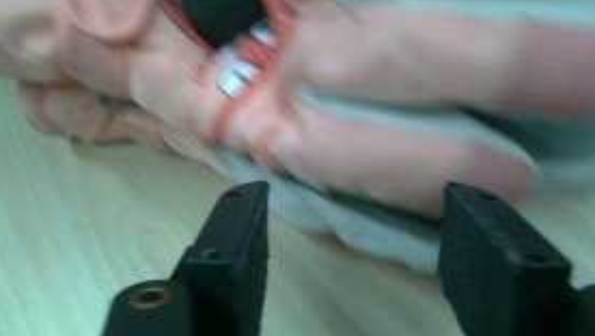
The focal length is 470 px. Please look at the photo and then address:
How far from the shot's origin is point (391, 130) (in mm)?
121

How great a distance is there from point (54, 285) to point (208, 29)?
105 mm

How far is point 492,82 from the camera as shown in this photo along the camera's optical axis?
0.11 metres

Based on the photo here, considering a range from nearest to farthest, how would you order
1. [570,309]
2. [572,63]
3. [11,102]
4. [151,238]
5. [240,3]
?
[570,309] → [572,63] → [240,3] → [151,238] → [11,102]

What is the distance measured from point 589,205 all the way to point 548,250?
10.6 cm

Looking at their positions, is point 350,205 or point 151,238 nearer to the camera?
point 350,205

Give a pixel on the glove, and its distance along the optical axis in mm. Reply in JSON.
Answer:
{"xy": [371, 108], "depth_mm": 125}

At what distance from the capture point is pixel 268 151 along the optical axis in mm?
138

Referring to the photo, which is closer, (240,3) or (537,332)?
(537,332)

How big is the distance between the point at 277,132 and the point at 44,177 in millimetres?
116

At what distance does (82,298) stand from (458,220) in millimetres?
133

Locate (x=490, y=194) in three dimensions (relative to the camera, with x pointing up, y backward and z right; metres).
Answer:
(-0.005, -0.092, 0.038)

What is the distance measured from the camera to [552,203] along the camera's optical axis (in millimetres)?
160

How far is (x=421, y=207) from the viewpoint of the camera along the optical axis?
5.08 inches

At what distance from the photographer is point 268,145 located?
0.14 metres

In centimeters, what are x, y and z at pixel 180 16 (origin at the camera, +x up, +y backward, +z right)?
(4.8, -15.2, -3.7)

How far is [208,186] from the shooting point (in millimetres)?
182

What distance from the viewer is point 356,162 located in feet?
0.41
